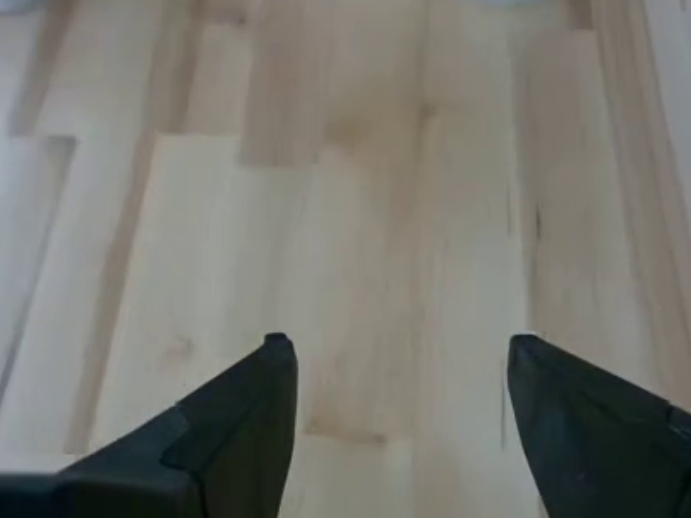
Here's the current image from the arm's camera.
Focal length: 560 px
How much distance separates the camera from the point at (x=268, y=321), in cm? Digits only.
23.8
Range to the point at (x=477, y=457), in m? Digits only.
0.208
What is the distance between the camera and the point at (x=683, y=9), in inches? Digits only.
11.0
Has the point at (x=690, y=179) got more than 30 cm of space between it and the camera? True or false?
false
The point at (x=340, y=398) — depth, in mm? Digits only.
223
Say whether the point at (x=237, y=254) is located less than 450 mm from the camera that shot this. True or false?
true
